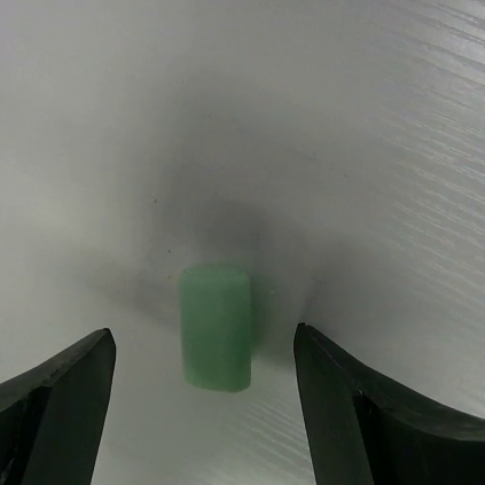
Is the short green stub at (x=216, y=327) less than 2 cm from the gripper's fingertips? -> Yes
